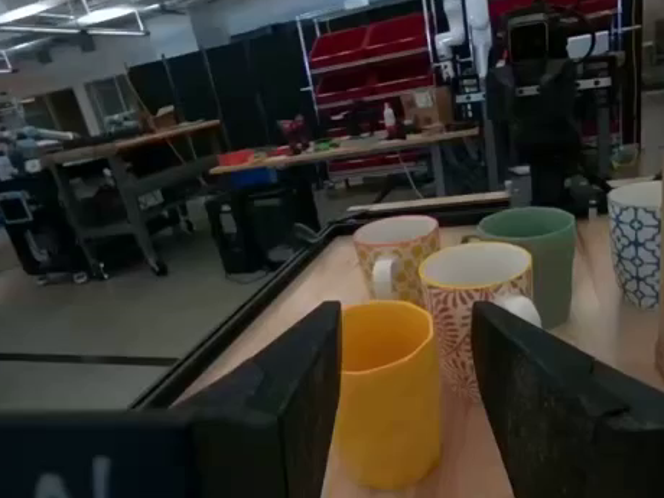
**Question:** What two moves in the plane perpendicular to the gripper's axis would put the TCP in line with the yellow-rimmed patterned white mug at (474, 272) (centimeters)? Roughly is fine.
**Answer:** It's 7 cm right and 9 cm down in the gripper's frame.

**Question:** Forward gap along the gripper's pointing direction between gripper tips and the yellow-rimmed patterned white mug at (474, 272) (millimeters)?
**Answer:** 237 mm in the pointing direction.

